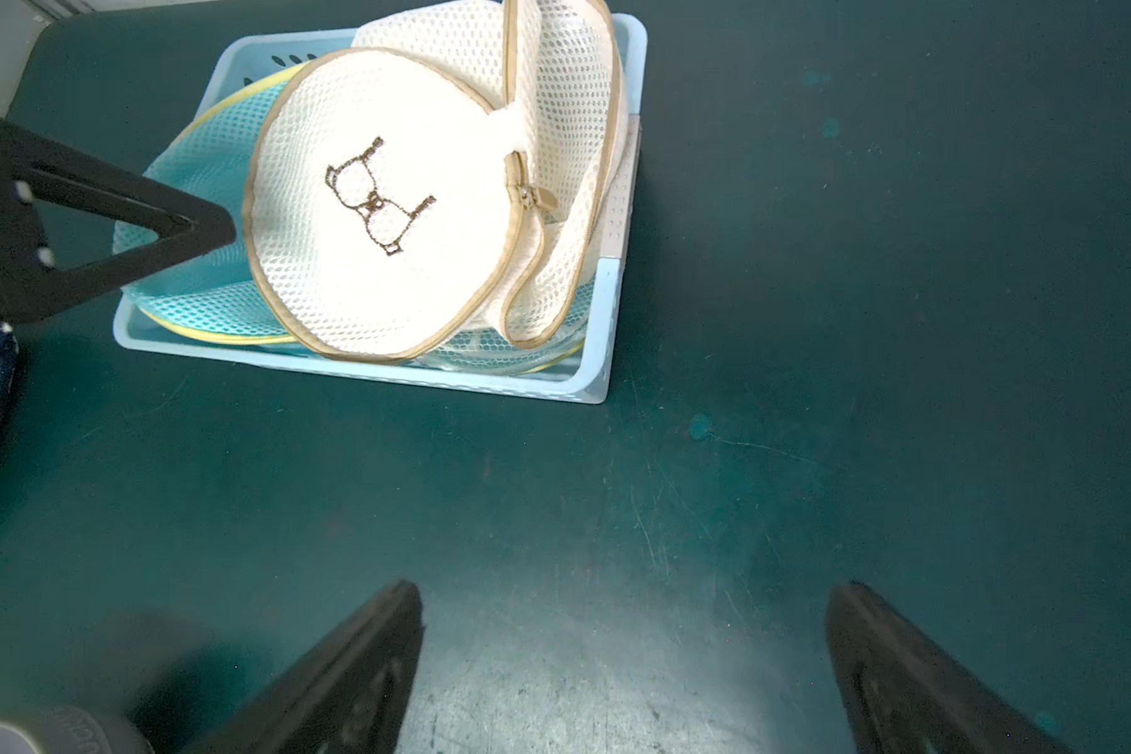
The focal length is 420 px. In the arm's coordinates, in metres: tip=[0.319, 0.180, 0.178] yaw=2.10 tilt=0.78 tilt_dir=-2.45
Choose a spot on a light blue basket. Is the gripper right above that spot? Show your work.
Light blue basket: pixel (253, 58)
Spot straight below the gripper: (662, 548)
Gap right in the picture: about -0.271 m
Gap up in the picture: about 0.293 m
Picture right, in the arm's axes = (cos(yaw), sin(yaw)) = (cos(2.10), sin(2.10)) = (-0.505, 0.863)
Picture up, in the arm's axes = (-sin(yaw), cos(yaw)) = (-0.863, -0.505)
Move = gap right * picture right + gap up * picture up = -0.271 * (-0.505, 0.863) + 0.293 * (-0.863, -0.505) = (-0.116, -0.382) m
New position = tip + move = (0.319, 0.180) + (-0.116, -0.382) = (0.203, -0.202) m
Distance to move = sqrt((-0.116)^2 + (-0.382)^2) = 0.399 m
Lined up (within 0.02 m)? 0.399 >= 0.02, so no
